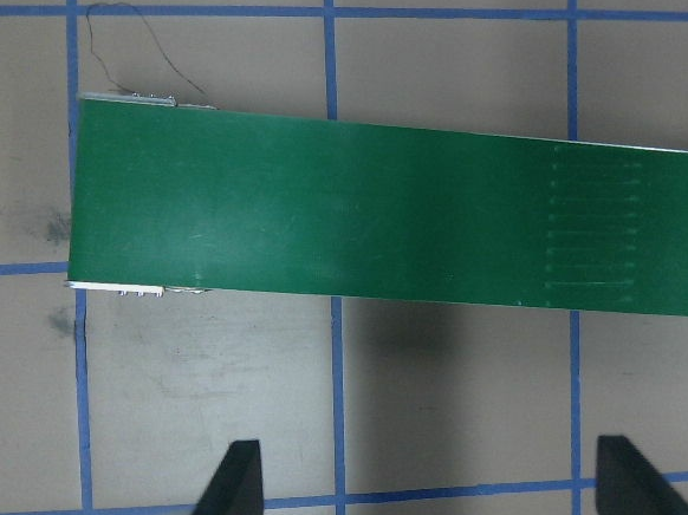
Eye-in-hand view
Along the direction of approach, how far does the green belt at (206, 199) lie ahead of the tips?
Still 306 mm.
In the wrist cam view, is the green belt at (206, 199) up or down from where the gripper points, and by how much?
Target offset 71 mm up.
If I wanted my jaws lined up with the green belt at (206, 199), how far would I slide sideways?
Roughly 159 mm to the left for the green belt at (206, 199).
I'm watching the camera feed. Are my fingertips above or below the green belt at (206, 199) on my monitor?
In the camera image, the fingertips are below the green belt at (206, 199).
